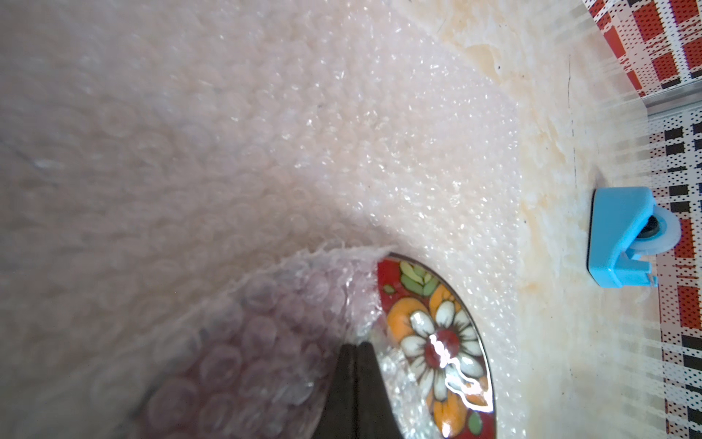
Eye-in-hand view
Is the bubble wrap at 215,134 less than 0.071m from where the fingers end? No.
